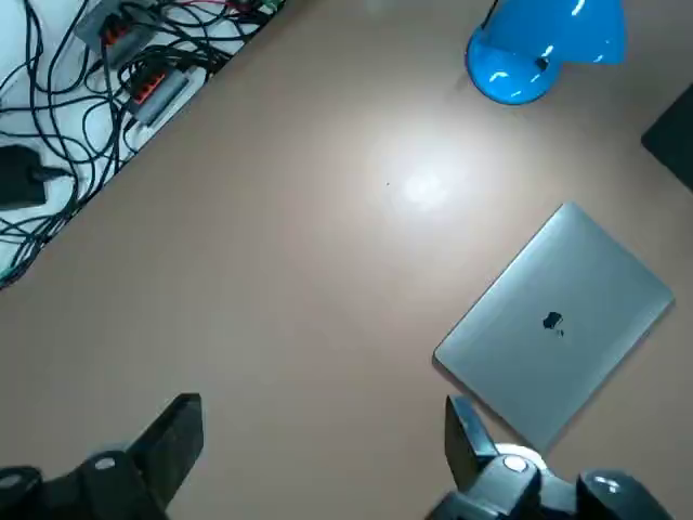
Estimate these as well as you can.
how far left-right is the glossy blue cone-shaped lampshade at [545, 26] relative to the hand
Measure in cm. Round it. Don't use digits.

right fifteen centimetres

Would moving the gripper 50 centimetres in its pointing direction leave it still before the glossy blue cone-shaped lampshade at [545, 26]?

nope

